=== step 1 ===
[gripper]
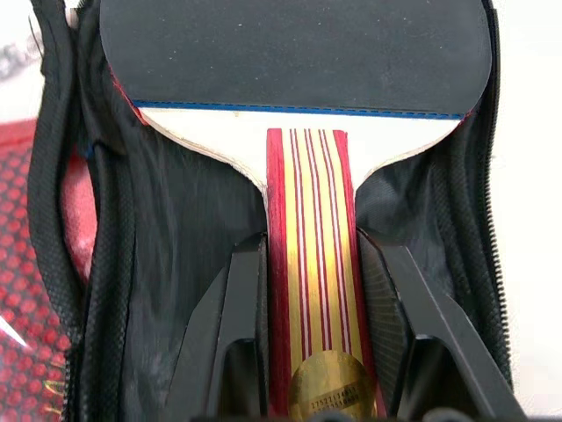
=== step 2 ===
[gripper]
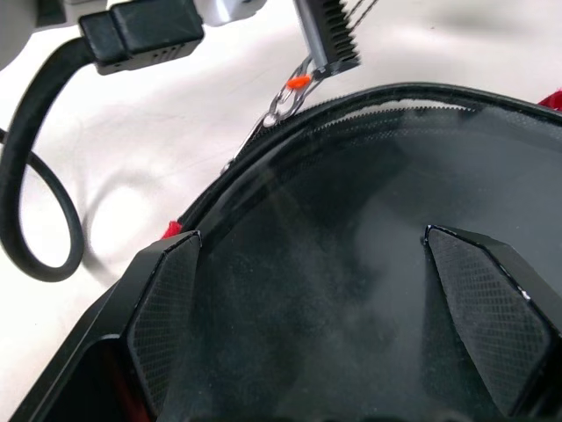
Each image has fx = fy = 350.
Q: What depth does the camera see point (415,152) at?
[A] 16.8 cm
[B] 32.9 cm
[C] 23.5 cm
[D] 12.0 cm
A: D
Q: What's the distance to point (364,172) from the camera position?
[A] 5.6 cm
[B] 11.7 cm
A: B
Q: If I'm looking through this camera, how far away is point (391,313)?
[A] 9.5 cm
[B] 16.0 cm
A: A
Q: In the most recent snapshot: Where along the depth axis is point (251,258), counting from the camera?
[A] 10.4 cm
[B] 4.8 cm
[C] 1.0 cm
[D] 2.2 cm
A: A
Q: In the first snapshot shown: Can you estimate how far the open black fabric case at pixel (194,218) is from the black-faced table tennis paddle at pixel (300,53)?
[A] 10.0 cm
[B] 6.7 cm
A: B
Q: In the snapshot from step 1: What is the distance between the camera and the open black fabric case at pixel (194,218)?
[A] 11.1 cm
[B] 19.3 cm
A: A
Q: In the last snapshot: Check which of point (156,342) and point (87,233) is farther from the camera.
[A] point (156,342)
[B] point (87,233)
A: B
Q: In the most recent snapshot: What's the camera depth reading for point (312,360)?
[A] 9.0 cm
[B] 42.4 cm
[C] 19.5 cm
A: A
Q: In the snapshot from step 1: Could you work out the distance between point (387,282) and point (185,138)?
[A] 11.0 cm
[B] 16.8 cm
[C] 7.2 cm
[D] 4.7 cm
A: C
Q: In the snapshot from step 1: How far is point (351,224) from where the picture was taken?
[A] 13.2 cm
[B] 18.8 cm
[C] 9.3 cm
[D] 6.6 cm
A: C
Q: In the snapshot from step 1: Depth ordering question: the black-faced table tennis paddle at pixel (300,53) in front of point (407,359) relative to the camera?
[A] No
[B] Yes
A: A
